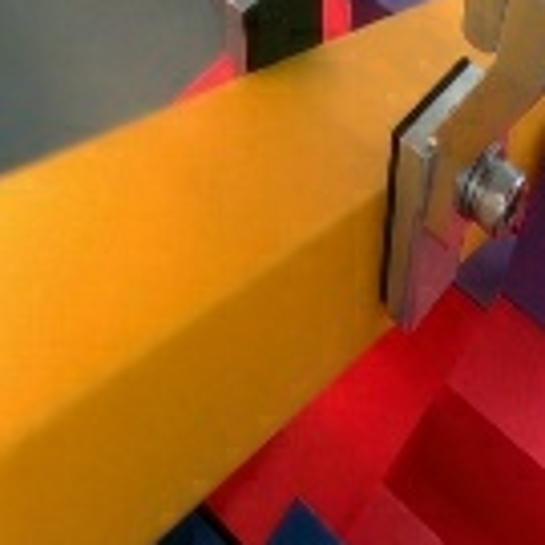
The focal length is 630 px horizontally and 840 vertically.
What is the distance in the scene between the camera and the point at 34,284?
0.087 meters

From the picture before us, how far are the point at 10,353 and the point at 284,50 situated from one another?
0.270 ft

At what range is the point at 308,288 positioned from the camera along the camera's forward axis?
0.108 metres

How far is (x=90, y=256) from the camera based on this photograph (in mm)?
92

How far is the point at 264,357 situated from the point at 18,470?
0.142ft

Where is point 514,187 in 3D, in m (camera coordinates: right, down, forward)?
(0.041, -0.011, 0.104)

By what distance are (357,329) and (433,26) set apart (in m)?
0.067

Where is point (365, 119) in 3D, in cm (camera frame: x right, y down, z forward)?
(1.9, -2.3, 12.8)

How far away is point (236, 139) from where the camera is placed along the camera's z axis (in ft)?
0.384

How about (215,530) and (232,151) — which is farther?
(215,530)

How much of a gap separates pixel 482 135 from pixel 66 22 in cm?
31.7

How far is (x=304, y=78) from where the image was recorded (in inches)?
5.32

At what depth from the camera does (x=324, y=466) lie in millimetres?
193

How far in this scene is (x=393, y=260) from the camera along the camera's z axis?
0.395 ft

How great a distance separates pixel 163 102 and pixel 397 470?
202mm

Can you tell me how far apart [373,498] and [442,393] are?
0.127 ft

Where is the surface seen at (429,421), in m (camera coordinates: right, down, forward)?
(0.053, 0.038, 0.208)

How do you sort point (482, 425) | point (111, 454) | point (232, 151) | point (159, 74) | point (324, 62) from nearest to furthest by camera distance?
point (111, 454) < point (232, 151) < point (324, 62) < point (482, 425) < point (159, 74)

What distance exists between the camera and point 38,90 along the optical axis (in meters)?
0.345

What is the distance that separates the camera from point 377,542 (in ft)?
0.556

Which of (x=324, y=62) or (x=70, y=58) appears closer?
(x=324, y=62)

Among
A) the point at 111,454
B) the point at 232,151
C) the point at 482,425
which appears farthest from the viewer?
the point at 482,425
